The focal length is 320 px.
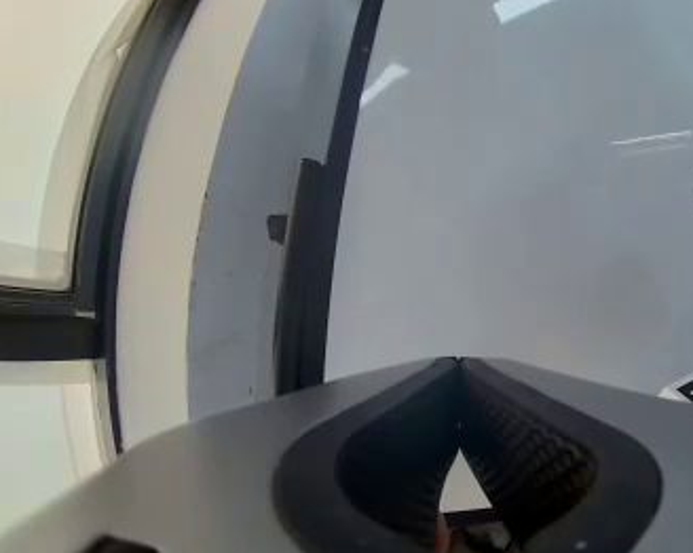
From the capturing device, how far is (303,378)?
0.893 feet

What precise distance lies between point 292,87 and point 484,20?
269mm

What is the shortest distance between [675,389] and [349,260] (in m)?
0.277

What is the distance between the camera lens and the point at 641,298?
238 millimetres

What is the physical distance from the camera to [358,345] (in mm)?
271

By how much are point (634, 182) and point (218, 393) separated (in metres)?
0.531

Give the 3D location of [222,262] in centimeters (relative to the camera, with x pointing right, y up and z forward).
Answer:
(-14.2, 1.2, 38.5)

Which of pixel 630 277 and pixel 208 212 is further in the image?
pixel 208 212

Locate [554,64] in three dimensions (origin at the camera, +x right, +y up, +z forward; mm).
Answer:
(200, 215, 226)

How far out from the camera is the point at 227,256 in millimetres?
387

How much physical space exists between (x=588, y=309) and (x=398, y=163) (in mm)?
227

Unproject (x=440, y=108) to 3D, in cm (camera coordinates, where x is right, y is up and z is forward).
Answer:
(7.6, 14.8, 24.7)

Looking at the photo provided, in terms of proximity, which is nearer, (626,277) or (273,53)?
(626,277)

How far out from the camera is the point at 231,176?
37.0cm

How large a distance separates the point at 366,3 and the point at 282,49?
170 mm

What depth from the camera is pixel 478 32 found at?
9.23 inches

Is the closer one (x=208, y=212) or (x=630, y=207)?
(x=630, y=207)

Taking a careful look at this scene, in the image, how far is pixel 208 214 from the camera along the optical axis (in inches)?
14.20

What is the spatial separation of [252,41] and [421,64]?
0.233 m

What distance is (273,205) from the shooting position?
1.369 ft

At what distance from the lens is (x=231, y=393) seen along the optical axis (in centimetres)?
41.5
